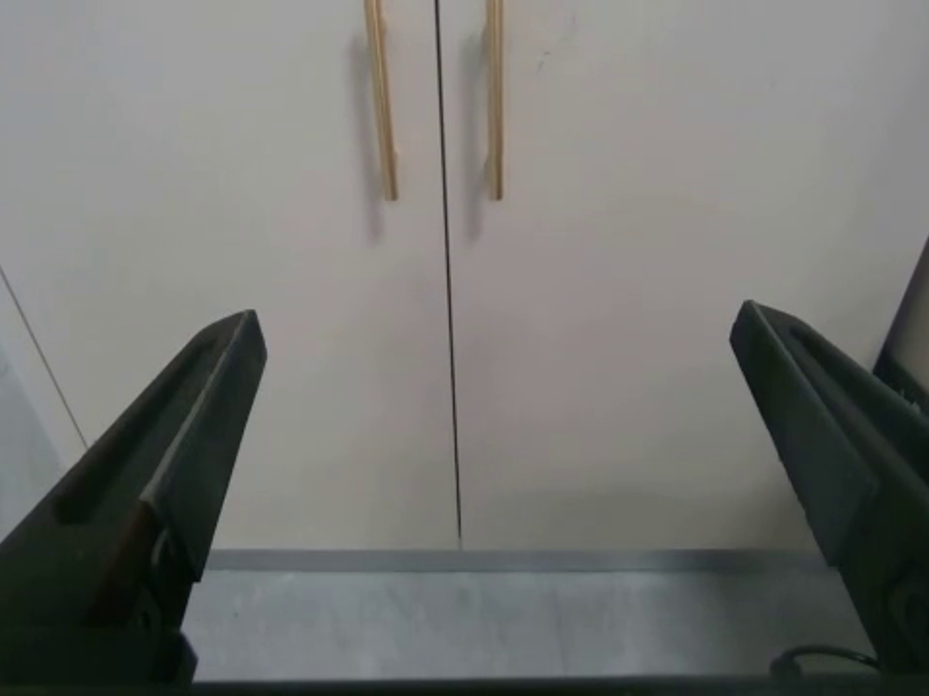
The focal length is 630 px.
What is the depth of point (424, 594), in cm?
83.9
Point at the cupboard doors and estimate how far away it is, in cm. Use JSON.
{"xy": [651, 290], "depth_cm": 57.1}
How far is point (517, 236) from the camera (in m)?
0.54
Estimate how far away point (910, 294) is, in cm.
58.8
